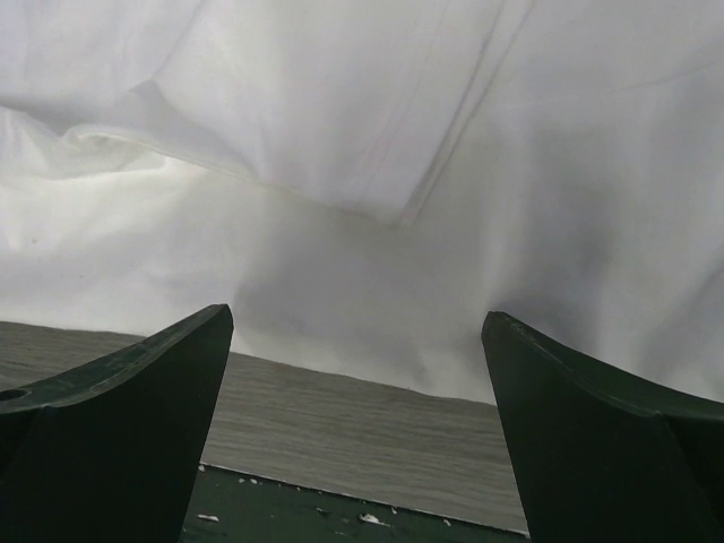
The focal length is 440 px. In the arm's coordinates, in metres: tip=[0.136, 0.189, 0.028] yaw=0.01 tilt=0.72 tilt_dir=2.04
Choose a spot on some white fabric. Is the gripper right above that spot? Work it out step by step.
White fabric: at (571, 215)
Spot straight below the gripper: (369, 312)
Gap right in the picture ~ 0.063 m
Gap up in the picture ~ 0.037 m
Picture right, in the arm's axes = (cos(yaw), sin(yaw)) = (cos(0.01), sin(0.01)) = (1.000, 0.010)
Picture up, in the arm's axes = (-sin(yaw), cos(yaw)) = (-0.010, 1.000)
Move = gap right * picture right + gap up * picture up = 0.063 * (1.000, 0.010) + 0.037 * (-0.010, 1.000) = (0.063, 0.038) m
New position = tip + move = (0.136, 0.189) + (0.063, 0.038) = (0.199, 0.227) m
Length of the move = sqrt(0.063**2 + 0.038**2) = 0.074 m
Lined up (within 0.02 m)? 0.074 >= 0.02, so no
